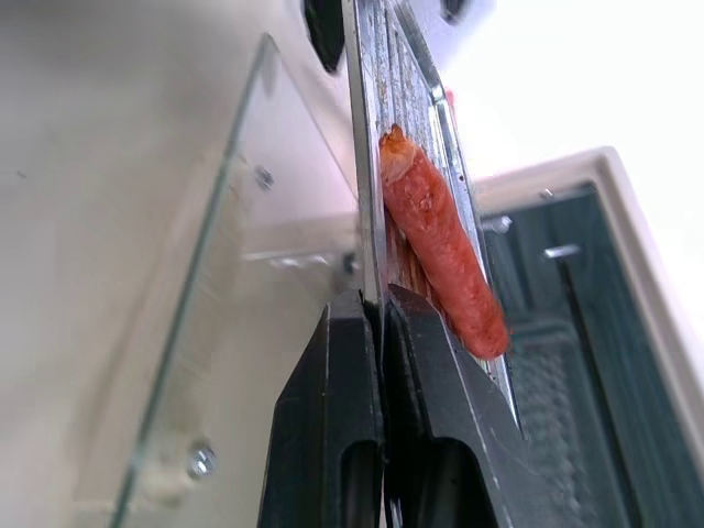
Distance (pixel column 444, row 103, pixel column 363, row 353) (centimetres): 23.9
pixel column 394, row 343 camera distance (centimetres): 7.2
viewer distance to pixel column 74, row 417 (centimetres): 14.2
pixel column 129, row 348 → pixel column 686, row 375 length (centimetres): 24.8
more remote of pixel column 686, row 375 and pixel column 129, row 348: pixel column 686, row 375
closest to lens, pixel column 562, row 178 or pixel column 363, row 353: pixel column 363, row 353
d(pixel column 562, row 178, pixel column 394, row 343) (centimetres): 23.8
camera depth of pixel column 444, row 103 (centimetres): 27.0
